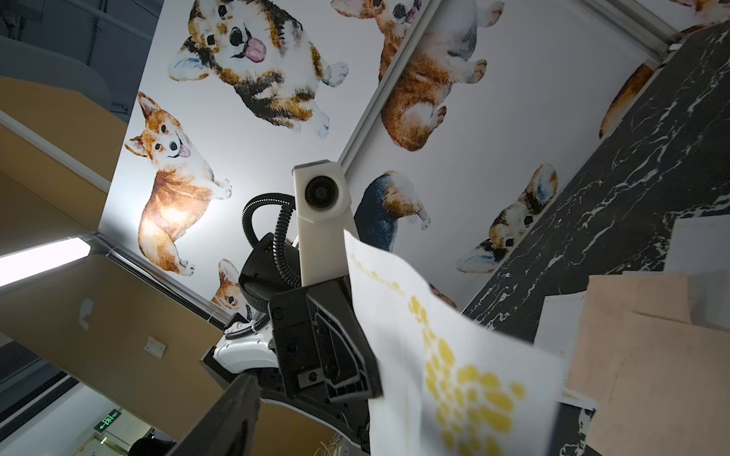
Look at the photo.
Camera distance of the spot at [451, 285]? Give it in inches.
27.9
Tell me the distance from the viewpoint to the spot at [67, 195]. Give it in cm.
74.4
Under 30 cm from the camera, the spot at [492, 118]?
No
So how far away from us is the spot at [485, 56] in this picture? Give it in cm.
58.9
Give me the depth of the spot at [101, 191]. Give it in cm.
73.9
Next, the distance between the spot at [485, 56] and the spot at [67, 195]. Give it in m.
1.177
